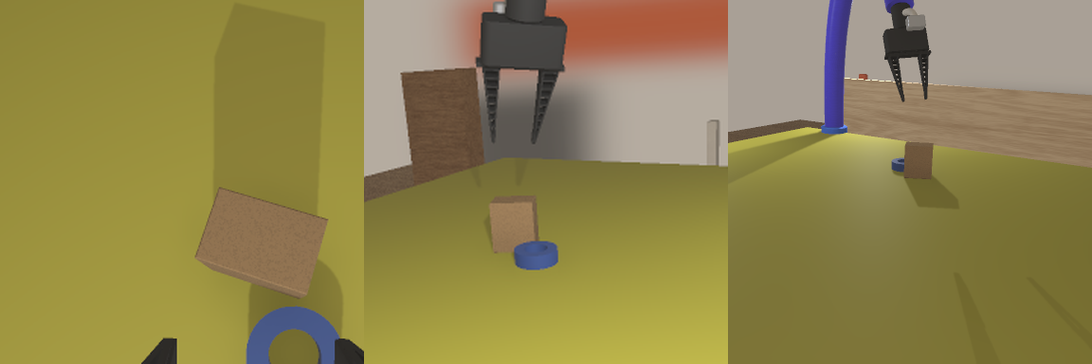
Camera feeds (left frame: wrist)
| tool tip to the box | 102 millimeters |
